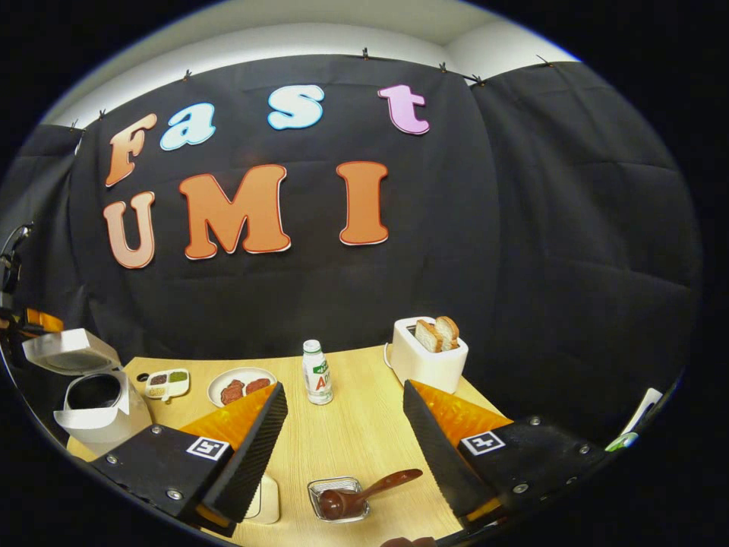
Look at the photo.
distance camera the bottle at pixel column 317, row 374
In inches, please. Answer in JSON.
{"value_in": 18.0}
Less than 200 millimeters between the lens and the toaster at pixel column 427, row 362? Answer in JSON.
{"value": false}
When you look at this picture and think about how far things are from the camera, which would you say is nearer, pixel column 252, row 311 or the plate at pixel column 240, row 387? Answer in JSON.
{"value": "plate at pixel column 240, row 387"}
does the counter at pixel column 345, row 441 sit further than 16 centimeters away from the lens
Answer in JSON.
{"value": true}
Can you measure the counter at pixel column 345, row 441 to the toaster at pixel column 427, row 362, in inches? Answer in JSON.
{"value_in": 9.7}
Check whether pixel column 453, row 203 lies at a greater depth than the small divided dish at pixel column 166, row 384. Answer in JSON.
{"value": true}
